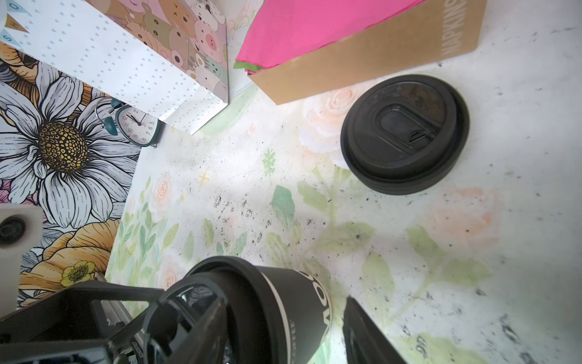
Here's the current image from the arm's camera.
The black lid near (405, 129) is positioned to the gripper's right.
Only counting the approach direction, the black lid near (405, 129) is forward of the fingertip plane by 0.093 m.
